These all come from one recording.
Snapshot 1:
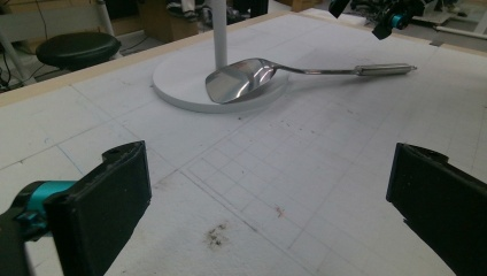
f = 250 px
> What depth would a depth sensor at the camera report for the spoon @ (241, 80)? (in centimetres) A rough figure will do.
In this image, the depth of the spoon @ (241, 80) is roughly 33 cm.
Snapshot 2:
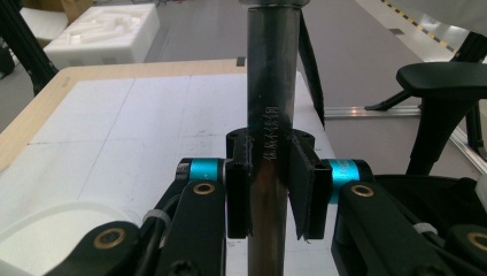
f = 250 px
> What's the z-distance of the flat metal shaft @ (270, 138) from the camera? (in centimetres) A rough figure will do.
The estimated depth of the flat metal shaft @ (270, 138) from the camera is 9 cm.
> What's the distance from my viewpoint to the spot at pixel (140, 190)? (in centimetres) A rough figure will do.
In camera coordinates, the spot at pixel (140, 190) has a depth of 35 cm.
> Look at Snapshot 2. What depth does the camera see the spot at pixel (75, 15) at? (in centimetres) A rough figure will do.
The depth of the spot at pixel (75, 15) is 207 cm.
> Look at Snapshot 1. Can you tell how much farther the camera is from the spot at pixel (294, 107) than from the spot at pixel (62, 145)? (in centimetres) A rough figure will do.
The spot at pixel (294, 107) is more remote from the camera than the spot at pixel (62, 145) by 7 cm.
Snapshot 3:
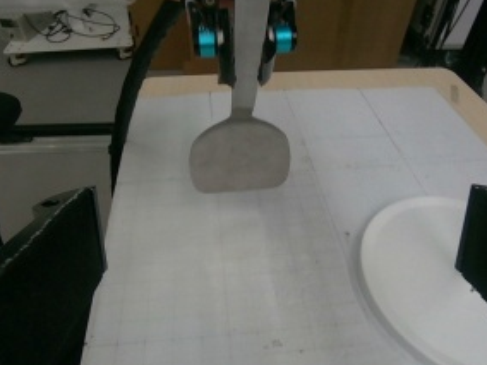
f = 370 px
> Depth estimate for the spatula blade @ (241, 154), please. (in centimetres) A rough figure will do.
The depth at the spatula blade @ (241, 154) is 33 cm.
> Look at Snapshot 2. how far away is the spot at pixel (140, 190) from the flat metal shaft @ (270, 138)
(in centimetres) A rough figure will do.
distance from the flat metal shaft @ (270, 138) to the spot at pixel (140, 190) is roughly 31 cm
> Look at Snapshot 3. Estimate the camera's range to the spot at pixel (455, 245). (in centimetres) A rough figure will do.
The image puts the spot at pixel (455, 245) at a depth of 38 cm.
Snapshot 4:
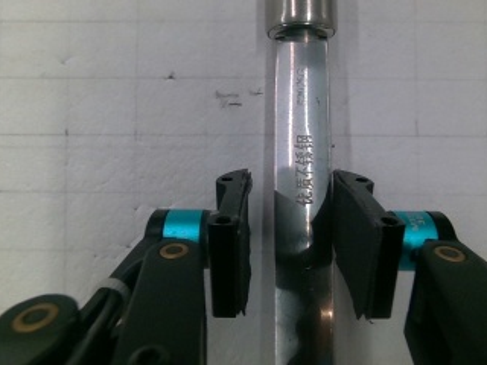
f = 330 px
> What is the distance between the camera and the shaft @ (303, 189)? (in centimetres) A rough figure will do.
The camera's distance to the shaft @ (303, 189) comes out to 8 cm.
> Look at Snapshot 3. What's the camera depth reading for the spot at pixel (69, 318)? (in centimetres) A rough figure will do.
The depth of the spot at pixel (69, 318) is 7 cm.
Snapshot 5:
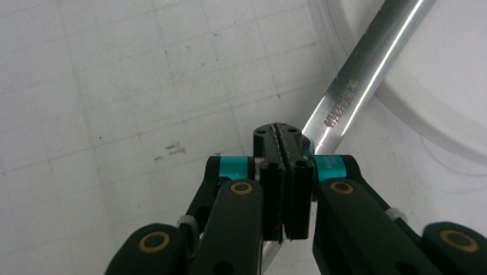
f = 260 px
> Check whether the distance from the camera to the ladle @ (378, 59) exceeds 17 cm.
No.
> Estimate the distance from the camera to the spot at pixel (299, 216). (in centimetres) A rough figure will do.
The spot at pixel (299, 216) lies at roughly 7 cm from the camera.
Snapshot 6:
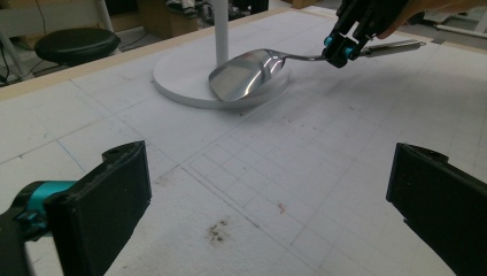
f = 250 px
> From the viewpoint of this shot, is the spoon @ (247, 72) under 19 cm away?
No.
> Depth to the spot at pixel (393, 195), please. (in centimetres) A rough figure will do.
The z-distance from the camera to the spot at pixel (393, 195) is 9 cm.
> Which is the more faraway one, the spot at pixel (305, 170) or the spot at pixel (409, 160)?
Between the spot at pixel (305, 170) and the spot at pixel (409, 160), the one lying at greater depth is the spot at pixel (305, 170).
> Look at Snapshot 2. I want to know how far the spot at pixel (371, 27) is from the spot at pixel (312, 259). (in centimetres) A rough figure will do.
A straight line from the spot at pixel (371, 27) to the spot at pixel (312, 259) would be 262 cm long.
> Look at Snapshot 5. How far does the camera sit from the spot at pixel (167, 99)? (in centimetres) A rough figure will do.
The spot at pixel (167, 99) has a depth from the camera of 13 cm.
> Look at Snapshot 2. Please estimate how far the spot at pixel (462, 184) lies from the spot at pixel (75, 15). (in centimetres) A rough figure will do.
Straight-line distance, the spot at pixel (462, 184) to the spot at pixel (75, 15): 267 cm.
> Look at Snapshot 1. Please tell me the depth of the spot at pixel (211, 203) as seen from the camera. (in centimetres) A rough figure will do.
The range from the camera to the spot at pixel (211, 203) is 21 cm.
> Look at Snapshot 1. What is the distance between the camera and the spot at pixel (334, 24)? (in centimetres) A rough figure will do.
The spot at pixel (334, 24) appears at a camera distance of 64 cm.
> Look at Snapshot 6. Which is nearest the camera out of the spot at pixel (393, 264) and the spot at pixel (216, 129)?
Between the spot at pixel (216, 129) and the spot at pixel (393, 264), the nearer to the camera turns out to be the spot at pixel (393, 264).
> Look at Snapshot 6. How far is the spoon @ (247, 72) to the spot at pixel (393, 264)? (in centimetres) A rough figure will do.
Taking depth into account, the spoon @ (247, 72) and the spot at pixel (393, 264) are 24 cm apart.
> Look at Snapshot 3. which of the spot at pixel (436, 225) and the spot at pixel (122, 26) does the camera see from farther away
Between the spot at pixel (436, 225) and the spot at pixel (122, 26), the one lying at greater depth is the spot at pixel (122, 26).
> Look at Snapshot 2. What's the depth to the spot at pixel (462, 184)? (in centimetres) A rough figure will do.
Along the camera's viewing axis, the spot at pixel (462, 184) is 48 cm out.
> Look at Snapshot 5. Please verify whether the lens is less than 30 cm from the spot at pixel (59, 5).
Yes.
